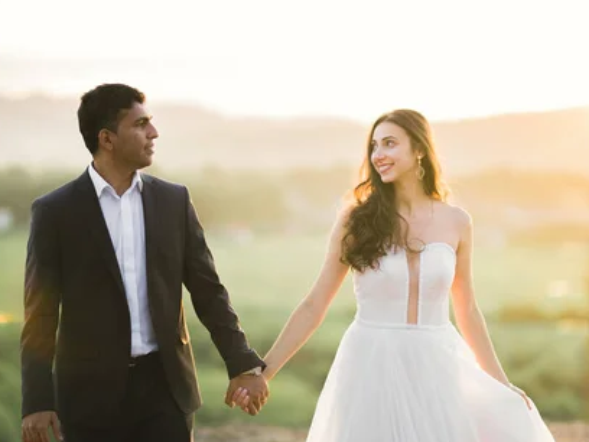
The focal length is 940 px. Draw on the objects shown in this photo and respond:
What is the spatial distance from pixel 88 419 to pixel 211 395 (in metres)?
13.3

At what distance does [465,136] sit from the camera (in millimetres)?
23295

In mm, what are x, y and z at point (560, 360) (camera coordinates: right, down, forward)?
(5736, 3000, 20293)

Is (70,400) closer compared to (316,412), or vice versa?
(70,400)

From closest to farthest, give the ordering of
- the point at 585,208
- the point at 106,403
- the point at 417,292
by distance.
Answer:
1. the point at 106,403
2. the point at 417,292
3. the point at 585,208

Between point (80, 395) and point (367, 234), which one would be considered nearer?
point (80, 395)

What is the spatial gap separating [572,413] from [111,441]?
55.4 feet

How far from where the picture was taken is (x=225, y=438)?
11.2 meters

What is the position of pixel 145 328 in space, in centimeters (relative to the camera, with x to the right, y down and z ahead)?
(-63, 46, 400)

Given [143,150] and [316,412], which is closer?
[143,150]

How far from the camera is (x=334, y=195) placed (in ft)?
80.9

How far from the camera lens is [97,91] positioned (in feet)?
13.4

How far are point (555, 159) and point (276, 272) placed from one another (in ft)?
26.2

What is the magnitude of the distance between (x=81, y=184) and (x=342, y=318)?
18410 millimetres

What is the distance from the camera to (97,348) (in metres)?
3.91

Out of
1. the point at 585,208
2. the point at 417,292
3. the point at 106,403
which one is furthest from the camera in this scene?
the point at 585,208

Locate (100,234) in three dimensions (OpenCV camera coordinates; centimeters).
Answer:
(-81, 6, 395)

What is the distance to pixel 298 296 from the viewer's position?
22.2m

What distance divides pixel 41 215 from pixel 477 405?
2.29m

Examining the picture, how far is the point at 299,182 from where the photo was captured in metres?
24.2

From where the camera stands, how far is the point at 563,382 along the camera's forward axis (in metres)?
20.0

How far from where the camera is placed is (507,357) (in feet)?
68.7

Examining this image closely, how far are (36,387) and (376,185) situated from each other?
205 centimetres
